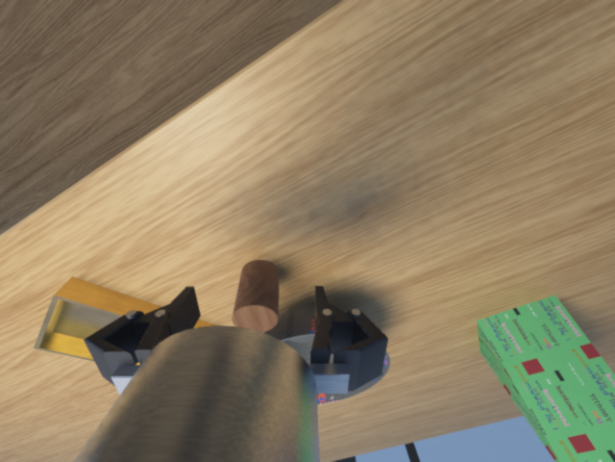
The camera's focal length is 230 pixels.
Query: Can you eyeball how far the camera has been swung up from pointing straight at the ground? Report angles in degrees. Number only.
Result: 36
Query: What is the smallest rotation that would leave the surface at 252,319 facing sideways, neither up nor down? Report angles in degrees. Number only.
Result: 90
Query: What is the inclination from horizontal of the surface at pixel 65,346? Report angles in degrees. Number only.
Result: 90
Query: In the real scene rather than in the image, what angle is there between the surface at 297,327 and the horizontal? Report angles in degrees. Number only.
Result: 62
